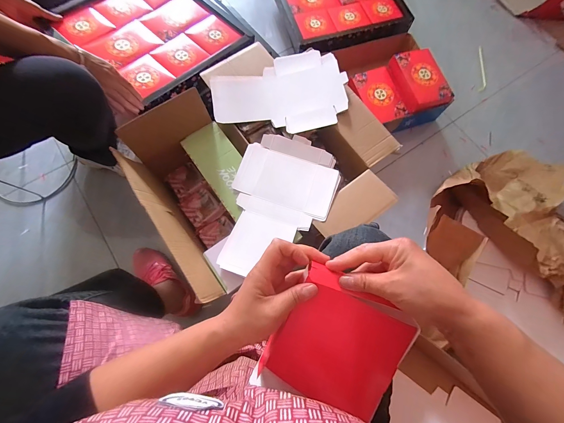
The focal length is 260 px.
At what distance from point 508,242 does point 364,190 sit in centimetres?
46.4

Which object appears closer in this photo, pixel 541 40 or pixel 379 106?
pixel 379 106

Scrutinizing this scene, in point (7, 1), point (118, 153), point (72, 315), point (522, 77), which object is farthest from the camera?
point (522, 77)

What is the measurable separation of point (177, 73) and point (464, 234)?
2.946ft

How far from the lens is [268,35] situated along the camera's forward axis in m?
1.027

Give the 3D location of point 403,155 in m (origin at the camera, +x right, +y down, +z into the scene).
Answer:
(0.420, -0.194, 0.887)

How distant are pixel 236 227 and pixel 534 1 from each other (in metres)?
1.565

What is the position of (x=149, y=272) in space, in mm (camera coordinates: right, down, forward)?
(-357, 164, 689)

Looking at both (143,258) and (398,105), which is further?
(398,105)

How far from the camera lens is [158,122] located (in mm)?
617

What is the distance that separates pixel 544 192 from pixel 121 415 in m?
1.164

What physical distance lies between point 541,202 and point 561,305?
1.009ft

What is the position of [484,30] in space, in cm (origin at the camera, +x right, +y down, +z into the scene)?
(84.5, -75.7, 107.1)

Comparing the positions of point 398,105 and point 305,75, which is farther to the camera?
point 398,105

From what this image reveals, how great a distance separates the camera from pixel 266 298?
263mm

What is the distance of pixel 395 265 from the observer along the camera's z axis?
0.253 metres

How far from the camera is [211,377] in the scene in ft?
1.156

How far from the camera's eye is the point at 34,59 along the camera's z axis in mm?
494

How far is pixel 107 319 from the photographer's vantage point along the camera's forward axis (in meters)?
0.411

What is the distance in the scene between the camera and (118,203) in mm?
839

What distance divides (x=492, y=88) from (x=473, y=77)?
0.083 m

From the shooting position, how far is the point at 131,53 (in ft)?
2.496

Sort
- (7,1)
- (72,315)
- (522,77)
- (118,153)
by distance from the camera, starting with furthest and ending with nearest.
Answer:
1. (522,77)
2. (7,1)
3. (118,153)
4. (72,315)
